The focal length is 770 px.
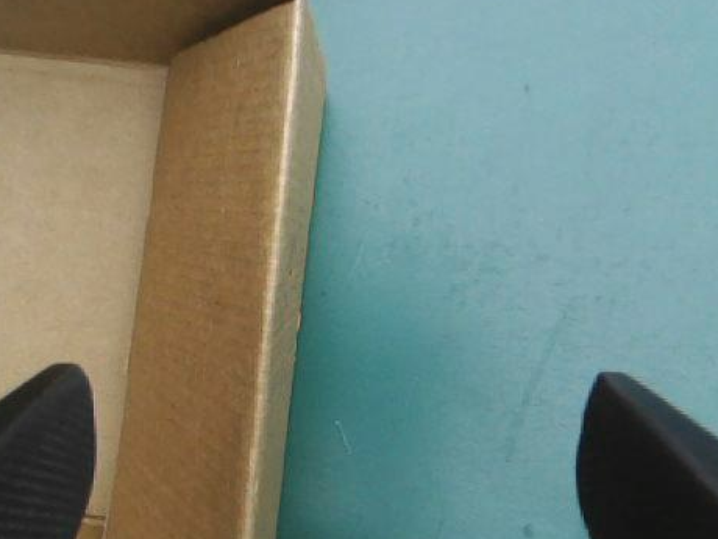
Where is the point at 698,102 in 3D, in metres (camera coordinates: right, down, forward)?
(0.137, -0.068, 0.316)

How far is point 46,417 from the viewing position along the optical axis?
4.04 inches

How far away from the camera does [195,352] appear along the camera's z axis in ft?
0.814

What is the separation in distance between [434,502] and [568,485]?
5.1cm

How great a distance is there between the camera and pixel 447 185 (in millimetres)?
313

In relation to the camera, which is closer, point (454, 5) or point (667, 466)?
point (667, 466)

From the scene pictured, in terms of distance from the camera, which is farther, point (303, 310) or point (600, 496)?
point (303, 310)

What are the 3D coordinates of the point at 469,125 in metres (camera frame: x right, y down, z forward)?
(0.045, -0.059, 0.315)

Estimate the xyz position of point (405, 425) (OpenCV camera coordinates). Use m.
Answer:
(0.018, 0.061, 0.306)

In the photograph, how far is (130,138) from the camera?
31.3 cm

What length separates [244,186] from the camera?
23.3 centimetres

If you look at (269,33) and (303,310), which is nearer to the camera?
(269,33)

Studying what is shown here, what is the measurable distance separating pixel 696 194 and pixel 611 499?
23.1cm

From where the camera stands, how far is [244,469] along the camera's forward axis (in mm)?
211

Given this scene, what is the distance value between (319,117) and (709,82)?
0.523 ft

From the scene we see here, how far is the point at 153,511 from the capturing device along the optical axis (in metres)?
0.259

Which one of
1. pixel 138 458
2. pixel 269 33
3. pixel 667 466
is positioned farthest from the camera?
pixel 138 458

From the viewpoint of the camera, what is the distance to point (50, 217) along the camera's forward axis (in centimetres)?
31.1

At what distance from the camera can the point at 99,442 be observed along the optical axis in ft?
1.000

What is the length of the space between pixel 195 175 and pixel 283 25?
68mm

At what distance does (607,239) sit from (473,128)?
0.069m

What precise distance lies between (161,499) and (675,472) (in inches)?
7.70

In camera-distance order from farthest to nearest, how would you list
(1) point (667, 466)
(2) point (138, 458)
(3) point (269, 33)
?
1. (2) point (138, 458)
2. (3) point (269, 33)
3. (1) point (667, 466)
